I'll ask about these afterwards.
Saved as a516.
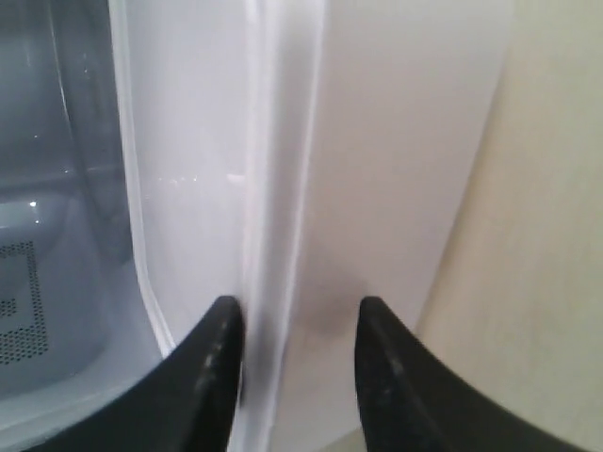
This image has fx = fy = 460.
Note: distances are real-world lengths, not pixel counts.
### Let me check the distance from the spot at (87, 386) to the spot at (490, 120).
~28.8cm

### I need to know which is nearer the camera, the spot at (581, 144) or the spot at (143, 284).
the spot at (581, 144)

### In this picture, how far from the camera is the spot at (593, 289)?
~10.9cm

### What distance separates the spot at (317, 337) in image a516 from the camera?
~9.4cm

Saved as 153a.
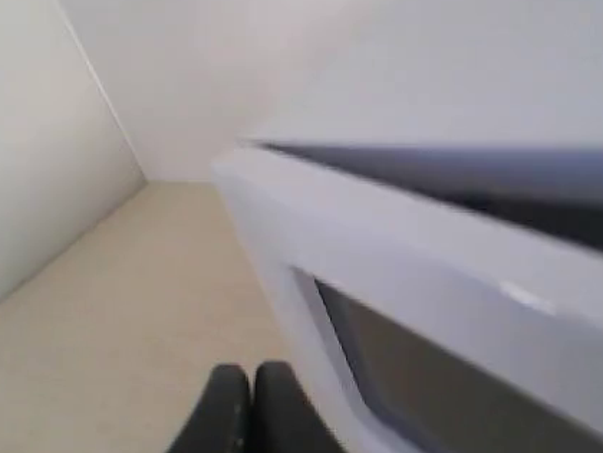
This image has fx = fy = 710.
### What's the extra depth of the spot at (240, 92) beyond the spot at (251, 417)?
~76.1cm

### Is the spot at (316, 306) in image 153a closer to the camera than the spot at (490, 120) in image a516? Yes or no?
no

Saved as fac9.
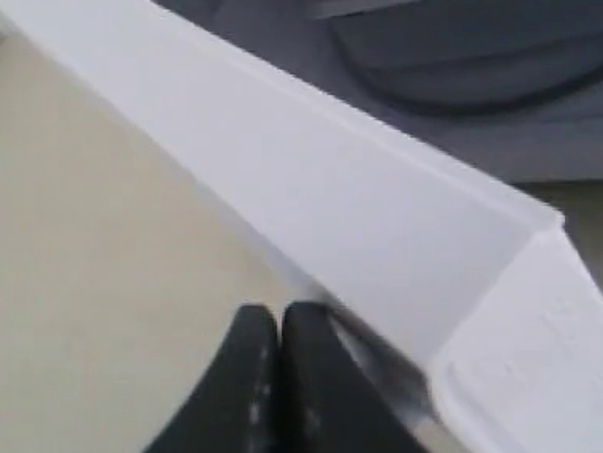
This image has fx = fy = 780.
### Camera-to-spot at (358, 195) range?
~12.2cm

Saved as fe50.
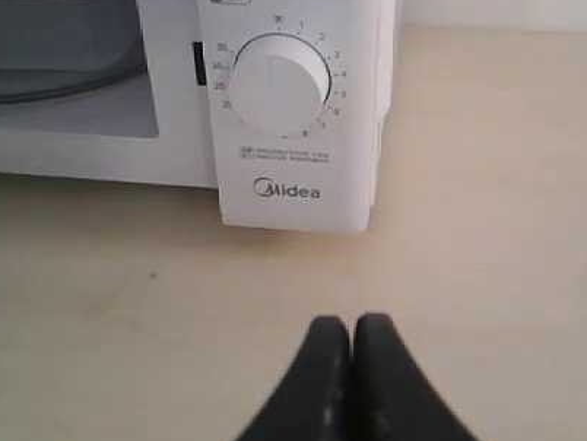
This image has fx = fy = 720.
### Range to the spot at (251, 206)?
~39.8cm

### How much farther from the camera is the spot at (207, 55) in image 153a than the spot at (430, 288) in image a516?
69.6cm

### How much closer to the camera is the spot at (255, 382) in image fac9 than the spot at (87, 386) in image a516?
20.4cm

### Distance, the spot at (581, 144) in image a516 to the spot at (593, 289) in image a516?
~3.4cm

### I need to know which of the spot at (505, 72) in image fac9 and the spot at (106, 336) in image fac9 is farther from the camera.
the spot at (106, 336) in image fac9

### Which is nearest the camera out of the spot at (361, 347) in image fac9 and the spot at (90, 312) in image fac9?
the spot at (361, 347) in image fac9

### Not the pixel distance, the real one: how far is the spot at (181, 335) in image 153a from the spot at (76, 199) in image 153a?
~37.8cm

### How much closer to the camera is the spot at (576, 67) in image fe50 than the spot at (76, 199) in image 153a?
42.0cm

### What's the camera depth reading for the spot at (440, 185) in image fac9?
~11.4cm

